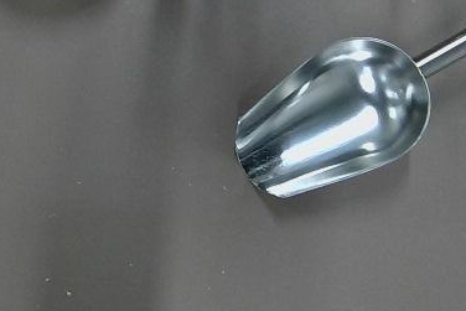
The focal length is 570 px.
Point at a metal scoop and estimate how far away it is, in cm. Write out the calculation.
Position in the image: (351, 109)
Endpoints: (369, 38), (408, 149)
Size in the image = sqrt((408 - 369)^2 + (149 - 38)^2) = 118 px
True size ≈ 8.7 cm
Distance from the camera = focal length * true size / size in the image = 570 * 8.7 / 118 = 42.0 cm
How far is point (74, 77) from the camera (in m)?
0.48
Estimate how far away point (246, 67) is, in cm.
47.3
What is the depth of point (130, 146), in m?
0.46
